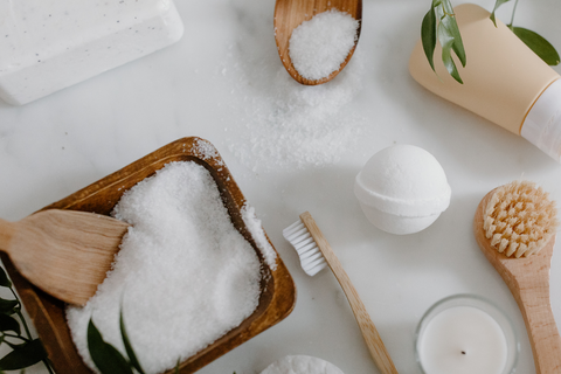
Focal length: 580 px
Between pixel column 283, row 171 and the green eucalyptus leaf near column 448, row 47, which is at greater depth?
pixel column 283, row 171
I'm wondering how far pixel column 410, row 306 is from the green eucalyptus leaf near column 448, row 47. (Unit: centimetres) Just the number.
16
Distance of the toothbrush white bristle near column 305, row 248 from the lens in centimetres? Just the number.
38
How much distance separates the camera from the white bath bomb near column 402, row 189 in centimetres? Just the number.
34
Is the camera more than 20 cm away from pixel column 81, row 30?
Yes
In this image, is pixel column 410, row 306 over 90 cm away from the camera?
No
